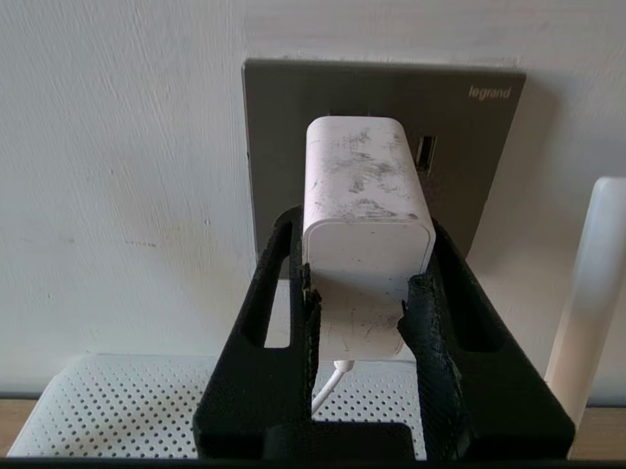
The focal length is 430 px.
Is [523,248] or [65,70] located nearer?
[65,70]

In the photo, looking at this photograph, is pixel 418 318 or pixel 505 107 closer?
pixel 418 318

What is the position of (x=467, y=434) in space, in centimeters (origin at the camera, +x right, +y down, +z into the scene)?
(2.4, 3.1, 6.5)

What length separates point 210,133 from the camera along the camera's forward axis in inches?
5.97

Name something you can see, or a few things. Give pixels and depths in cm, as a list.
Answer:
- dark grey square wall socket (476,150): 15.0 cm
- flat white perforated router (117,404): 21.2 cm
- small rounded plastic adapter (367,196): 10.2 cm

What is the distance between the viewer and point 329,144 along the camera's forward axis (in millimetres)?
119

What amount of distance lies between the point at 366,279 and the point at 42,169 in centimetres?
13.1

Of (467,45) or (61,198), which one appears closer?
(467,45)

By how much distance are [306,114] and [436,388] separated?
0.310 ft

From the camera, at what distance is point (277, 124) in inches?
5.56

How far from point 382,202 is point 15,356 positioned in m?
0.222

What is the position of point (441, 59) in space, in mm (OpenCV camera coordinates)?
(42, -57, 139)

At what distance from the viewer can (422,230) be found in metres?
0.096

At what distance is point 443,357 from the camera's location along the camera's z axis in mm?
78

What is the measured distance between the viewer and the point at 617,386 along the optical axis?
0.256m

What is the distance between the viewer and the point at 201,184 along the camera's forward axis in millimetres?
164

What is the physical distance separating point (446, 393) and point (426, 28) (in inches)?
4.35

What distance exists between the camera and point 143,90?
0.466 ft
